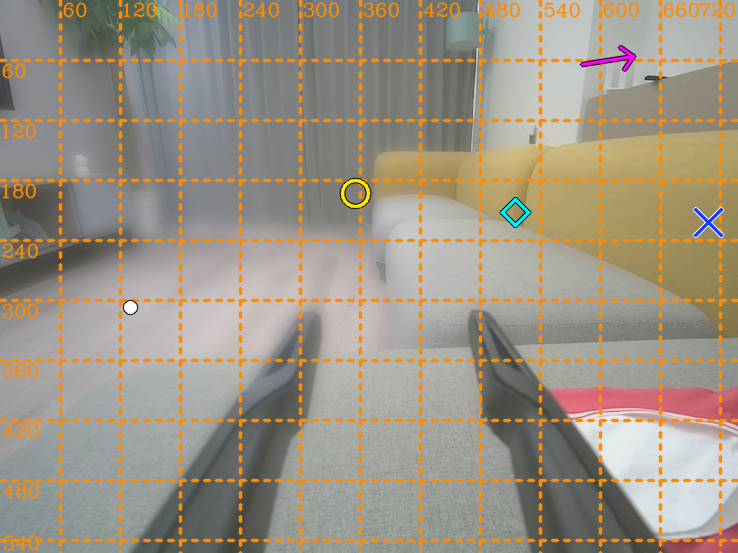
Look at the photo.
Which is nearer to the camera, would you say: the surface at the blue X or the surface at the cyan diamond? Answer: The surface at the blue X.
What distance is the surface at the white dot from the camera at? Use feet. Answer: 5.3 ft.
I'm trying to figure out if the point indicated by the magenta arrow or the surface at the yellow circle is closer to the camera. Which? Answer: The point indicated by the magenta arrow.
